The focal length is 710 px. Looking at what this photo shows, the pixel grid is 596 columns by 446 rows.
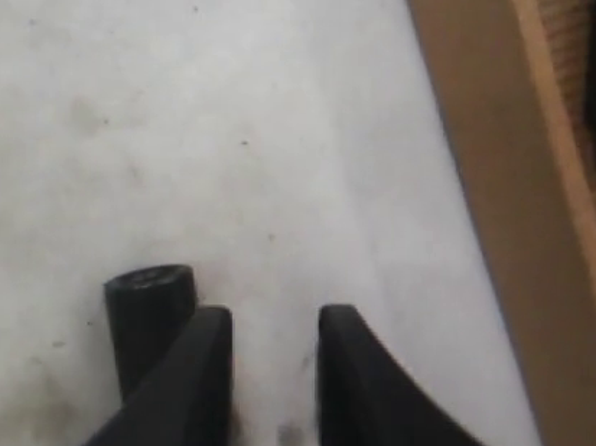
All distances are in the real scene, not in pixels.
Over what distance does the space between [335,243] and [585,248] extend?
0.052 m

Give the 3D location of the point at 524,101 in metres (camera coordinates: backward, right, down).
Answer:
(-0.138, 0.044, -0.024)

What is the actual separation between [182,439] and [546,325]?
0.350ft

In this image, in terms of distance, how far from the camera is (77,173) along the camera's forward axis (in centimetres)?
14.2

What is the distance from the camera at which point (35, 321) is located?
14.1cm

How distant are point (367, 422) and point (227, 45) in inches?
3.69

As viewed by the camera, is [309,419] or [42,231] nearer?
[42,231]

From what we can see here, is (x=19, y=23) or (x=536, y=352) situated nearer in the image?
(x=19, y=23)

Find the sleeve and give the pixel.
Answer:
(149, 306)

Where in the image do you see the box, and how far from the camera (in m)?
[507, 165], 0.152 m

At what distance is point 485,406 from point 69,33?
0.129 meters

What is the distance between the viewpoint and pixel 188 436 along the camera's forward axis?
81 mm

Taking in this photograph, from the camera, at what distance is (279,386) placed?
0.160 meters

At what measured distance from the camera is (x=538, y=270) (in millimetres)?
156

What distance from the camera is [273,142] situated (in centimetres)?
15.6

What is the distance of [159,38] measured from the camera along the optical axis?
146 mm

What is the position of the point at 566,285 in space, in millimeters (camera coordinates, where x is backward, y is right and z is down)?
(-148, 55, 12)

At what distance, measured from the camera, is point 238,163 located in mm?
154
